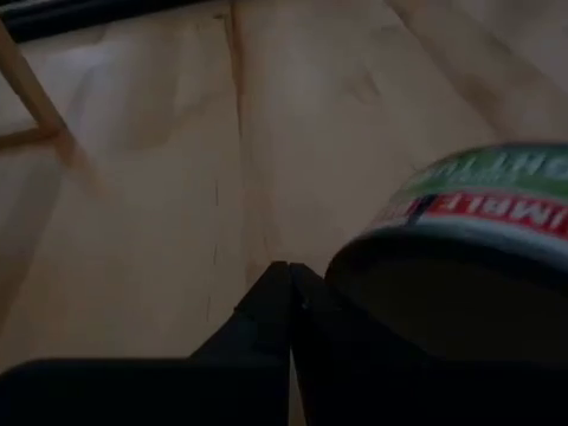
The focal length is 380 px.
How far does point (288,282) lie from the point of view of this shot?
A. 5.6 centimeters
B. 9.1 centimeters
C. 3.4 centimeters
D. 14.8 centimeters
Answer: B
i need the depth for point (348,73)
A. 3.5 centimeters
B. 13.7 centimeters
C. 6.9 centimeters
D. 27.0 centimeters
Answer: D
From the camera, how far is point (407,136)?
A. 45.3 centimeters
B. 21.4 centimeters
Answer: B
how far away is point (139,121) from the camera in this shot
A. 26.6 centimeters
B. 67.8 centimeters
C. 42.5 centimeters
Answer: A
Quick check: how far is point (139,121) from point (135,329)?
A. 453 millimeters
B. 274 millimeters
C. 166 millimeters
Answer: C
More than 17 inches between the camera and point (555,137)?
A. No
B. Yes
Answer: A
